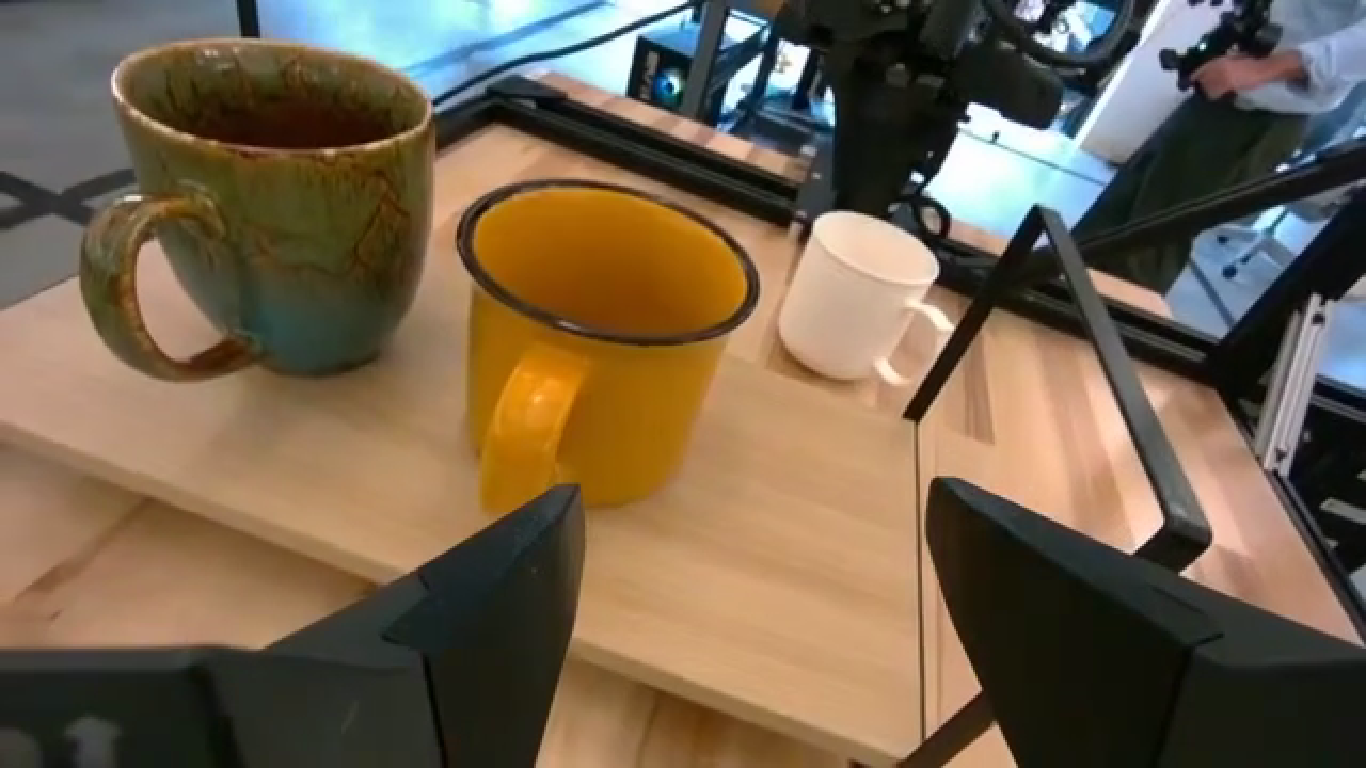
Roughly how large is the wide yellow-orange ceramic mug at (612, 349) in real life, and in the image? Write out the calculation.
Physical size: about 13.5 cm
Opposite edges: (603, 184), (622, 502)
Apparent size = sqrt((622 - 603)^2 + (502 - 184)^2) = 319 px
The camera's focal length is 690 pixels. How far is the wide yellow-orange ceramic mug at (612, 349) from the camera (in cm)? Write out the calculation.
Distance = focal length * physical size / apparent size = 690 * 13.5 / 319 = 29.2 cm
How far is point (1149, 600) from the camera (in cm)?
6.6
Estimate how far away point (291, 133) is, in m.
0.291
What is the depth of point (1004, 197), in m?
3.176
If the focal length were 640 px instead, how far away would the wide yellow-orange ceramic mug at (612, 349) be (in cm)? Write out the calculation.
Distance = focal length * physical size / apparent size = 640 * 13.5 / 319 = 27.1 cm
